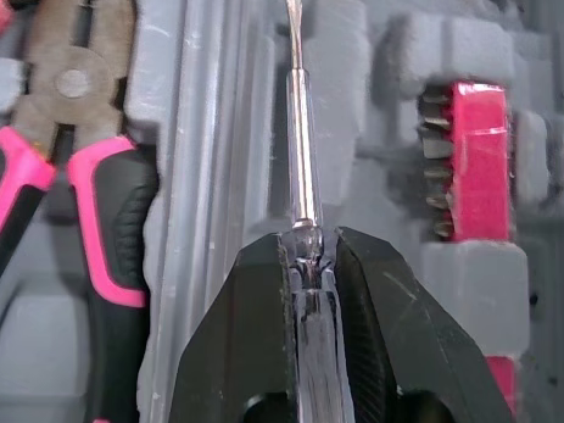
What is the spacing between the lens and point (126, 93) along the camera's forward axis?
0.407 feet

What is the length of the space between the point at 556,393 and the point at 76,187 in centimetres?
14.7

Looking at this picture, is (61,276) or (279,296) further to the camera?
(61,276)

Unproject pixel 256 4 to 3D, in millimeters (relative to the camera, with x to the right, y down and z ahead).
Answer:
(-7, -58, 131)

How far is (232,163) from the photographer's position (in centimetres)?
12.2

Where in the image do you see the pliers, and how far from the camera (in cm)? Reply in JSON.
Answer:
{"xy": [73, 83], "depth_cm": 12.0}

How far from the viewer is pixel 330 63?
5.25 inches

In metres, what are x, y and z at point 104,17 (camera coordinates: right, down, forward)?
(-0.048, -0.052, 0.124)

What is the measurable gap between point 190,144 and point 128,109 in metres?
0.019

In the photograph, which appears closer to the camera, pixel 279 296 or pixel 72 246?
pixel 279 296

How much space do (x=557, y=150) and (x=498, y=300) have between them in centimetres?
5.2

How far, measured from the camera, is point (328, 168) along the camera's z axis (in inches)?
5.07

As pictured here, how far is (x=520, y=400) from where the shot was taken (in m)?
0.142

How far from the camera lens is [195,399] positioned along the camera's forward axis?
0.199ft

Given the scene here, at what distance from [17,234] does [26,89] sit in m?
0.038

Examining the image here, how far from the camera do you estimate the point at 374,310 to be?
71mm

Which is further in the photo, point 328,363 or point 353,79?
point 353,79

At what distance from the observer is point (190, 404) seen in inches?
2.37
